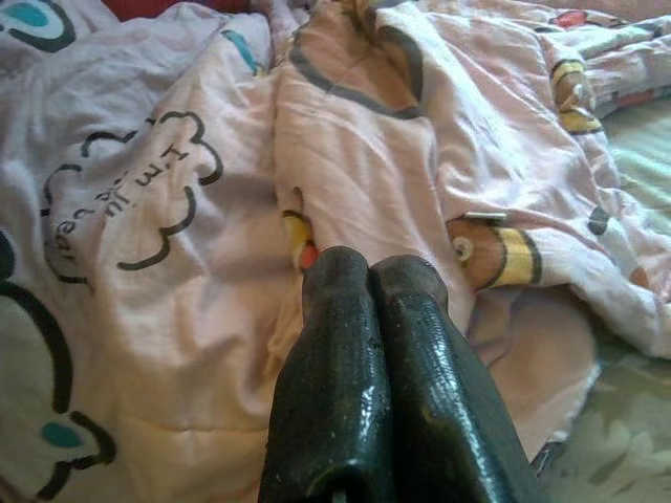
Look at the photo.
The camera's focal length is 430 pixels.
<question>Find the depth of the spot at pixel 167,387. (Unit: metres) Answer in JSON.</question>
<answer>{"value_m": 0.215}</answer>
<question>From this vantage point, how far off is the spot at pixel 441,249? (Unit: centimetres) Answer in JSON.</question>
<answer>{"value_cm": 21.4}</answer>
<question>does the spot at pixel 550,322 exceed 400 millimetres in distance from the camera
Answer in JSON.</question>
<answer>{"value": false}</answer>
